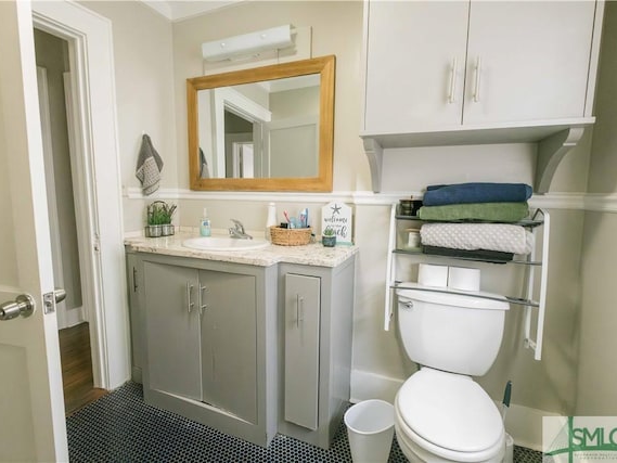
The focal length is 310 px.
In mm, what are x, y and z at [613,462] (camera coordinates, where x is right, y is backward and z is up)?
(1044, -1085, -792)

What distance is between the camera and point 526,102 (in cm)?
117

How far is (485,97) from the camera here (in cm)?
122

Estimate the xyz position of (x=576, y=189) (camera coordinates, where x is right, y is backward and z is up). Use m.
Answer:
(1.18, -1.39, 0.19)

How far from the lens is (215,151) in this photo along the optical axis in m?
2.11

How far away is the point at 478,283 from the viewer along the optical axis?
1.47m

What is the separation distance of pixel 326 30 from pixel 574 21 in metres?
1.11

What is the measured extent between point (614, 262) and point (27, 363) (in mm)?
1927

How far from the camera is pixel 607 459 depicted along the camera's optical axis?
1125 mm

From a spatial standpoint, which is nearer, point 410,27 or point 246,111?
point 410,27

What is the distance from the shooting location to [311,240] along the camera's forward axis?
5.96ft

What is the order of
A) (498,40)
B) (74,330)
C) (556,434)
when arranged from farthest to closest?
(74,330), (556,434), (498,40)

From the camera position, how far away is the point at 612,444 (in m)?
1.11

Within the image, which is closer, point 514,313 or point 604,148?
point 604,148

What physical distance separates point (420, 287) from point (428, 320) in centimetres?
15

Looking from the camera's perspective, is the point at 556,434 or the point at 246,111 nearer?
the point at 556,434

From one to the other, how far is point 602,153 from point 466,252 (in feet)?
2.10

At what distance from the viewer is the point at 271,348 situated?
4.83ft

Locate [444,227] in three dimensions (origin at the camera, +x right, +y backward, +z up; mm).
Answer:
(617, -1437, 20)

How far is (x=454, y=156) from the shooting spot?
155 centimetres

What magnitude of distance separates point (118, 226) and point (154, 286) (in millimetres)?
477

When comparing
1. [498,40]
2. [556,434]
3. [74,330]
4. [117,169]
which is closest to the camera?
[498,40]

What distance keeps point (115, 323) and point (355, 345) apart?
144 cm
